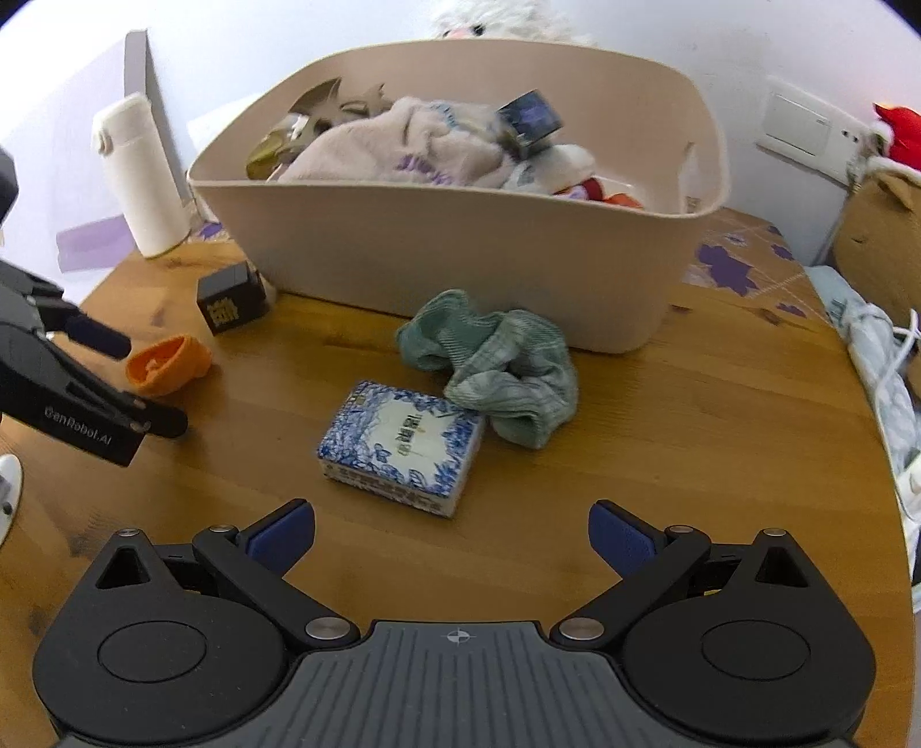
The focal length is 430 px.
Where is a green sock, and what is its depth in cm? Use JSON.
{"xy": [501, 368], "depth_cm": 18.2}
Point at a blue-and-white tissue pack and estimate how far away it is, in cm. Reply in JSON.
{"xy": [402, 443], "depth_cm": 17.2}
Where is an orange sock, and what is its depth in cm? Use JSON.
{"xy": [167, 365], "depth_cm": 20.9}
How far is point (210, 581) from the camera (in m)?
0.075
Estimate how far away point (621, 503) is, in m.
0.173
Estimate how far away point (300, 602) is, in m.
0.063
